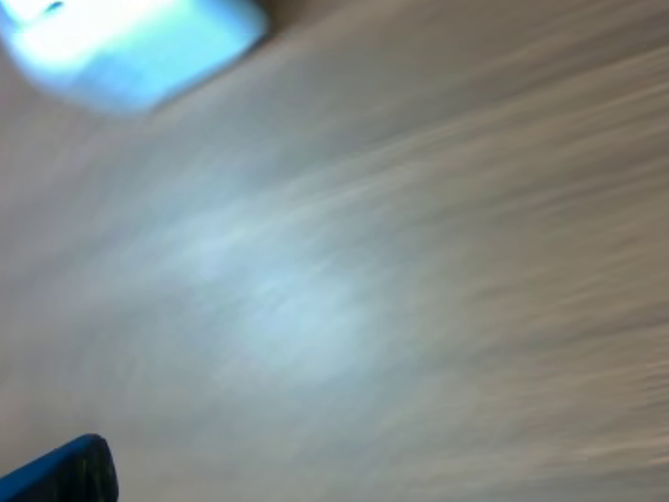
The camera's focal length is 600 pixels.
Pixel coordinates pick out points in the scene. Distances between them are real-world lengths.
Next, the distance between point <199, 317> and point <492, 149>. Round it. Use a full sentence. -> In the real scene, point <199, 317> and point <492, 149> are separated by 17 cm, point to point.
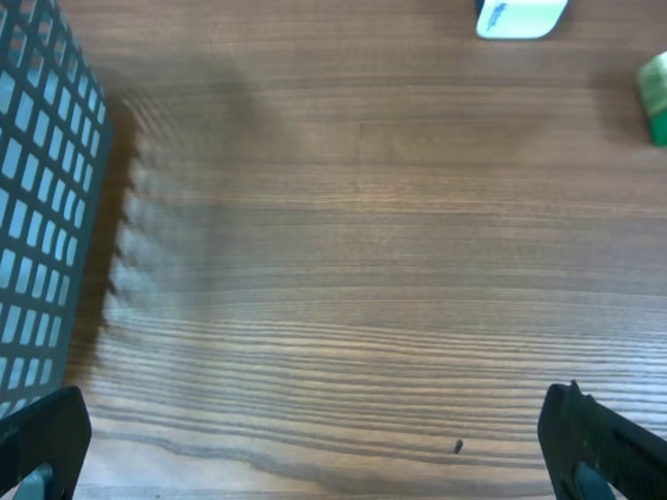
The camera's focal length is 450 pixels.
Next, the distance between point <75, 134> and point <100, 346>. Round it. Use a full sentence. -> In the real scene, point <75, 134> and point <100, 346> are separated by 20 cm, point to point.
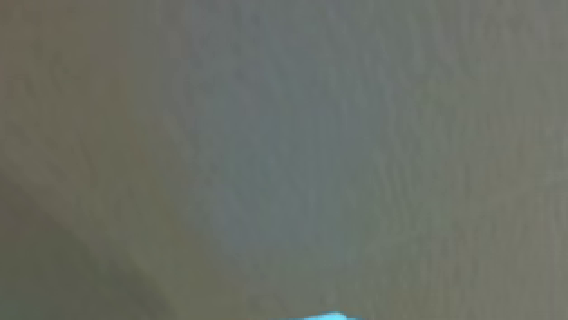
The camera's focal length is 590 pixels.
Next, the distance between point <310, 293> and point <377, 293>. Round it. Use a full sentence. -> In the real scene, point <310, 293> and point <377, 293> are separated by 3 cm, point to point.
